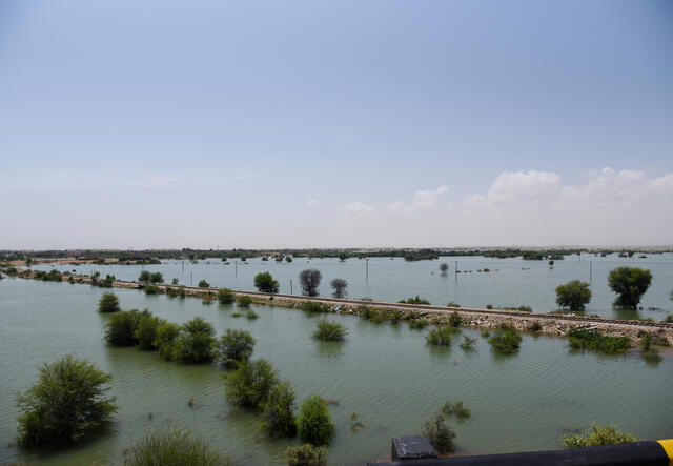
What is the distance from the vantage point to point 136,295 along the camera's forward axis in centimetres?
5944

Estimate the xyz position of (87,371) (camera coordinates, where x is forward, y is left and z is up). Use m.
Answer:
(14.97, 10.07, -5.62)

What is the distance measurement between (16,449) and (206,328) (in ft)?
40.1

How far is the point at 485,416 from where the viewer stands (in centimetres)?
1541

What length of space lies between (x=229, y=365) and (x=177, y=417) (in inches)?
287

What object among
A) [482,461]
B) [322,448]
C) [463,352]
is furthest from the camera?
[463,352]

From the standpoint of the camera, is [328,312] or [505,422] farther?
[328,312]

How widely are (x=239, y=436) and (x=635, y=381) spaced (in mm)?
20376

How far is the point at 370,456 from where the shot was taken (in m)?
12.3

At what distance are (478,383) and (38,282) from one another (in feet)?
301

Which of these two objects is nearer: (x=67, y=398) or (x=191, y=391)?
(x=67, y=398)

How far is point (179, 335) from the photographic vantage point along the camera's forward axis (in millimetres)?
25438

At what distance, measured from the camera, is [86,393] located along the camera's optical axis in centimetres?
1453

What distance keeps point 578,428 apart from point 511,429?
261cm

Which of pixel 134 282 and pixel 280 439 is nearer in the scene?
pixel 280 439

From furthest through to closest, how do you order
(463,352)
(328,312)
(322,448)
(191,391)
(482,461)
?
(328,312)
(463,352)
(191,391)
(322,448)
(482,461)

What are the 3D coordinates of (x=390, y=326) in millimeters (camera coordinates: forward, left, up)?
(35062, -5135, -8873)

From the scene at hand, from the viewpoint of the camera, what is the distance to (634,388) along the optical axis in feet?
61.0

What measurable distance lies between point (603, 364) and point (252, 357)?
21813mm

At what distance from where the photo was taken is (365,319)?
127ft

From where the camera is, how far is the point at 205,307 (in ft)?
154

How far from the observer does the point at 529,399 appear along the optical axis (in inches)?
679

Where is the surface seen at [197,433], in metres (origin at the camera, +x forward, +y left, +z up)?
(13.84, 5.22, -7.52)
